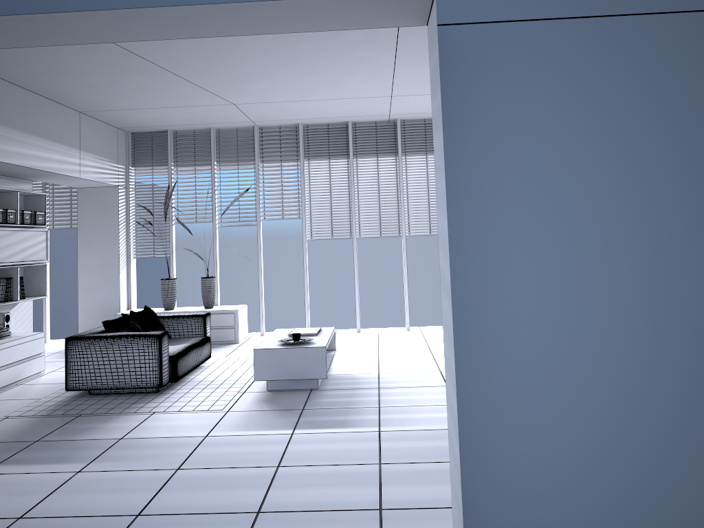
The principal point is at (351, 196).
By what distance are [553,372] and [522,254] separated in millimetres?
497

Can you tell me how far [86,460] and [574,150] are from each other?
346 cm

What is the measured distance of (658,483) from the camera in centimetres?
242

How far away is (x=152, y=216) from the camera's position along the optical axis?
869 centimetres

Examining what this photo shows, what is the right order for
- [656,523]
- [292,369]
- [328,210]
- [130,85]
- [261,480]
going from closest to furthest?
[656,523], [261,480], [292,369], [130,85], [328,210]

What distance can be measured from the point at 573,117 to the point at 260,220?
265 inches

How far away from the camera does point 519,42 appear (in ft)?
8.43

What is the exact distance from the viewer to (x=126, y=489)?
3.35 meters

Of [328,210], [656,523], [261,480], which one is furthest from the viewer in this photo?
[328,210]

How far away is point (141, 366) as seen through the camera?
5.42 meters

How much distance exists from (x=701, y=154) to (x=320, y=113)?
20.0 ft

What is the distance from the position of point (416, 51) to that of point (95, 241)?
553cm

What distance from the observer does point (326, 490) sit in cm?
322

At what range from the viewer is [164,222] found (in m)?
8.98

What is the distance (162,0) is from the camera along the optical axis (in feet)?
8.68

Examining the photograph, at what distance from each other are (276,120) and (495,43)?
630 cm

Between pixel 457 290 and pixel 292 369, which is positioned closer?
pixel 457 290

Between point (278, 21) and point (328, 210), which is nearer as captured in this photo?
point (278, 21)

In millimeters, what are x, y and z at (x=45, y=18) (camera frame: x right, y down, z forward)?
(-1183, -686, 2341)

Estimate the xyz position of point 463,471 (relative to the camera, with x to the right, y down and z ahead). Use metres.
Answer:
(0.45, 1.12, 2.46)

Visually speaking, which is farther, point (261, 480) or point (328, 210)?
point (328, 210)

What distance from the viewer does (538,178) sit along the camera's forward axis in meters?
2.53

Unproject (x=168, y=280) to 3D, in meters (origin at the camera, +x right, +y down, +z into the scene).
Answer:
(-2.54, 1.17, 8.38)
